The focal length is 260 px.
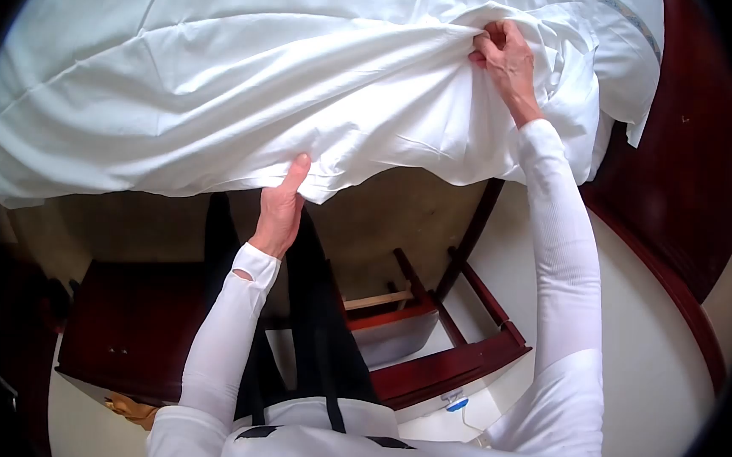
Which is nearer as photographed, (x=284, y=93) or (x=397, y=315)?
(x=284, y=93)

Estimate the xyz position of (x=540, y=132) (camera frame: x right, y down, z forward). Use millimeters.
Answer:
(187, -101, 219)

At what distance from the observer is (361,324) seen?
0.966 m

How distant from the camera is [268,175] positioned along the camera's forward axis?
309 mm

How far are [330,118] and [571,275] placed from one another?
12.06 inches

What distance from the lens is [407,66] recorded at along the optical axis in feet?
0.856

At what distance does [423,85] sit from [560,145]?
0.177 metres

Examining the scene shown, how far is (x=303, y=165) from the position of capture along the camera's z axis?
306 millimetres

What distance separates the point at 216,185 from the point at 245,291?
0.163 metres

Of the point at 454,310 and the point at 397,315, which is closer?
the point at 397,315

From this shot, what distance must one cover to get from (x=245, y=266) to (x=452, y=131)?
32.7cm

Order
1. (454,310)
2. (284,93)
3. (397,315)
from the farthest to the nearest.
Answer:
(454,310)
(397,315)
(284,93)

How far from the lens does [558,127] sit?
269 mm

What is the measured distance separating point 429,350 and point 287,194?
127.4cm

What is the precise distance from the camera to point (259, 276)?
11.66 inches

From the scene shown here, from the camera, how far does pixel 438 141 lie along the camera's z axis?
0.338 m

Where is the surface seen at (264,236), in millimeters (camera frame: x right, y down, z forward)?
(-122, 11, 299)

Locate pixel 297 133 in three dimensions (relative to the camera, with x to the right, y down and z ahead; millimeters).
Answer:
(-79, -109, 281)

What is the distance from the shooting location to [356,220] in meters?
1.141

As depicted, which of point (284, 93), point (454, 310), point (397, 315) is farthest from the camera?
point (454, 310)

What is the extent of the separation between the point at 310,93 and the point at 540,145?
254 millimetres

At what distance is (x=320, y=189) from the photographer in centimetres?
30.3
